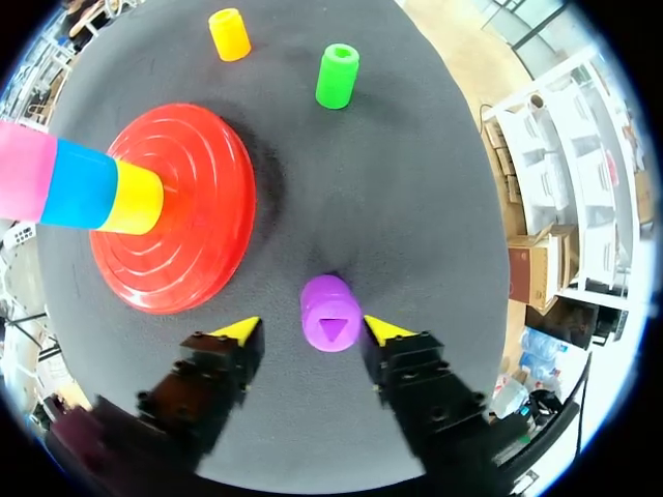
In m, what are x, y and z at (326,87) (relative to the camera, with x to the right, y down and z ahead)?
(0.005, -0.112, 0.130)

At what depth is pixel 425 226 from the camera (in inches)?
6.20

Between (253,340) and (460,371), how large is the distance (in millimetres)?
212

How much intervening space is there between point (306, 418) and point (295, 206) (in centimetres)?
19.5

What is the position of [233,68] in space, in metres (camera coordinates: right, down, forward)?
(-0.079, -0.161, 0.144)

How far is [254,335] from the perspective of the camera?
0.098 m

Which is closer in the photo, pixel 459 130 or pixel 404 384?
pixel 404 384

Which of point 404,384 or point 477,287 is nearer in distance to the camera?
point 404,384

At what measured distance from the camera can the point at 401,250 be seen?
0.157 m

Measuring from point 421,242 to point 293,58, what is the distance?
0.648 feet

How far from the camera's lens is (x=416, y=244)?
158 mm

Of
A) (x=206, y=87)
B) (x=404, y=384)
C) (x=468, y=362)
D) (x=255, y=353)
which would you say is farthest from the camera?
(x=468, y=362)

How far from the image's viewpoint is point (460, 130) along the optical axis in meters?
0.156

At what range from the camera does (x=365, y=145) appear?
0.503ft

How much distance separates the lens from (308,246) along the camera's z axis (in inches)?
6.06

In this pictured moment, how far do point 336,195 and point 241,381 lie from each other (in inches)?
5.10

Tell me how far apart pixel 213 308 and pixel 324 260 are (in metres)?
0.094

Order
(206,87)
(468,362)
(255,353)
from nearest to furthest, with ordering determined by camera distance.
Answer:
(255,353)
(206,87)
(468,362)

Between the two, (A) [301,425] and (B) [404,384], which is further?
(A) [301,425]

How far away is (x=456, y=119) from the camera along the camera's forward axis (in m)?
0.156

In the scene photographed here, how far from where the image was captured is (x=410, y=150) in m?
0.155

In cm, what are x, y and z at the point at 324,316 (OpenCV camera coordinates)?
(0.3, 3.8, 10.7)

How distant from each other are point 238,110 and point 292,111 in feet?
0.148
